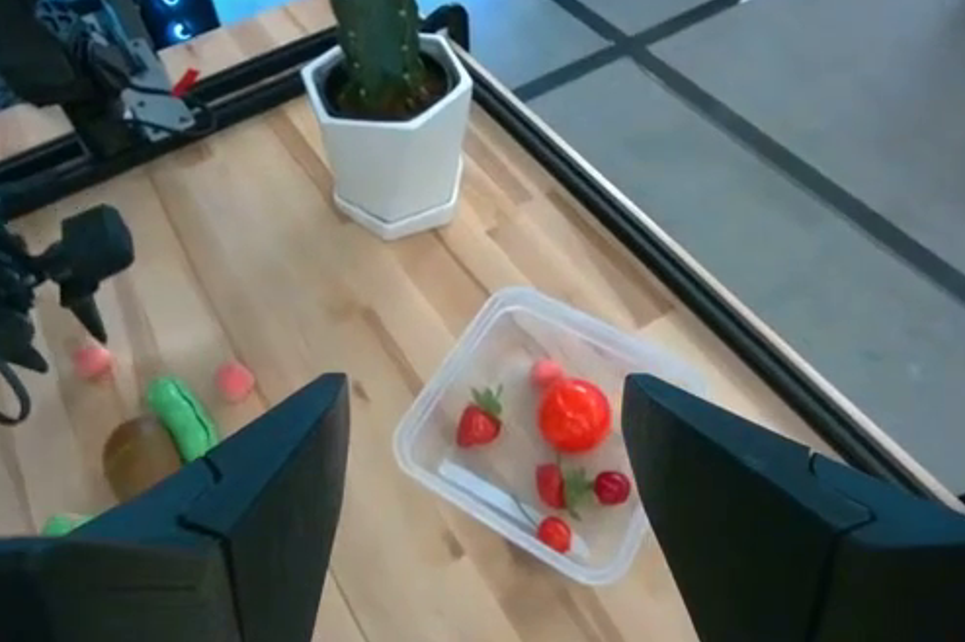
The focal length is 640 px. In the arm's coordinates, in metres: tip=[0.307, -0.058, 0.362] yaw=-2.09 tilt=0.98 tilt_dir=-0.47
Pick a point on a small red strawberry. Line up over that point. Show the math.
Small red strawberry: at (481, 412)
Where the gripper would land: below the picture
Error right in the picture ≈ -0.009 m
Error up in the picture ≈ 0.156 m
Picture right, in the arm's axes = (cos(yaw), sin(yaw)) = (cos(-2.09), sin(-2.09)) = (-0.496, -0.868)
Picture up, in the arm's axes = (-sin(yaw), cos(yaw)) = (0.868, -0.496)
Move = error right × picture right + error up × picture up = -0.009 × (-0.496, -0.868) + 0.156 × (0.868, -0.496) = (0.140, -0.070) m
Target = tip + move = (0.307, -0.058) + (0.140, -0.070) = (0.447, -0.128) m
Length of the move = √(0.140² + (-0.070)²) = 0.157 m
Lined up already (within 0.02 m)? 0.157 ≥ 0.02, so no
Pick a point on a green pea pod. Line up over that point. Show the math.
Green pea pod: at (178, 410)
Where the gripper would land: below the picture
Error right in the picture ≈ -0.241 m
Error up in the picture ≈ 0.161 m
Picture right, in the arm's axes = (cos(yaw), sin(yaw)) = (cos(-2.09), sin(-2.09)) = (-0.496, -0.868)
Picture up, in the arm's axes = (-sin(yaw), cos(yaw)) = (0.868, -0.496)
Move = error right × picture right + error up × picture up = -0.241 × (-0.496, -0.868) + 0.161 × (0.868, -0.496) = (0.259, 0.129) m
Target = tip + move = (0.307, -0.058) + (0.259, 0.129) = (0.566, 0.071) m
Length of the move = √(0.259² + 0.129²) = 0.289 m
Lined up already (within 0.02 m)? 0.289 ≥ 0.02, so no
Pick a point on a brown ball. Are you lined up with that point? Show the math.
Brown ball: at (139, 451)
Where the gripper would land: below the picture
Error right in the picture ≈ -0.253 m
Error up in the picture ≈ 0.123 m
Picture right, in the arm's axes = (cos(yaw), sin(yaw)) = (cos(-2.09), sin(-2.09)) = (-0.496, -0.868)
Picture up, in the arm's axes = (-sin(yaw), cos(yaw)) = (0.868, -0.496)
Move = error right × picture right + error up × picture up = -0.253 × (-0.496, -0.868) + 0.123 × (0.868, -0.496) = (0.232, 0.159) m
Target = tip + move = (0.307, -0.058) + (0.232, 0.159) = (0.539, 0.101) m
Length of the move = √(0.232² + 0.159²) = 0.281 m
Lined up (within 0.02 m)? 0.281 ≥ 0.02, so no
